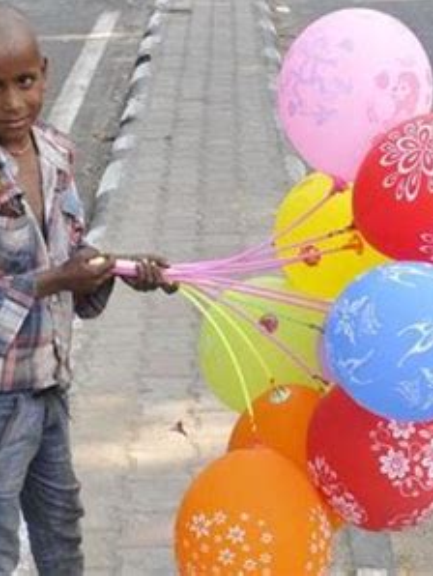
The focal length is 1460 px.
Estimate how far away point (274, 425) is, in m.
3.168
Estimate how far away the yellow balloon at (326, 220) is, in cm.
327.5
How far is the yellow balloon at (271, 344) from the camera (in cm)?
331.6
